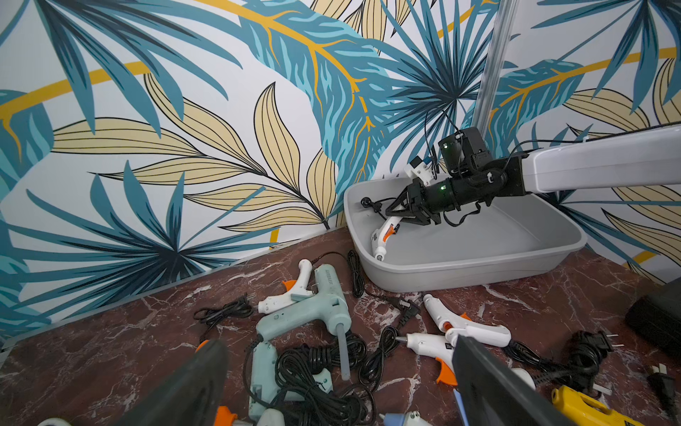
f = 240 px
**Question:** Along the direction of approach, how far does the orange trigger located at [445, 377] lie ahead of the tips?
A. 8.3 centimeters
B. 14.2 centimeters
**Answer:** B

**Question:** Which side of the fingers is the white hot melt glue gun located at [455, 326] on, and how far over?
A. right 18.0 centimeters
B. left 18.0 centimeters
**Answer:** A

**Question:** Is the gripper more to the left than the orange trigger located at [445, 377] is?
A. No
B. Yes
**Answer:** B

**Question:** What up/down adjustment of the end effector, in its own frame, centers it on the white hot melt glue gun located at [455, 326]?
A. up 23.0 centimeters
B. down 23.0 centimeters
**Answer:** B

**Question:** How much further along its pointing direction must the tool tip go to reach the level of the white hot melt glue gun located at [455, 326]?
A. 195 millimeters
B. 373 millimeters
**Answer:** A

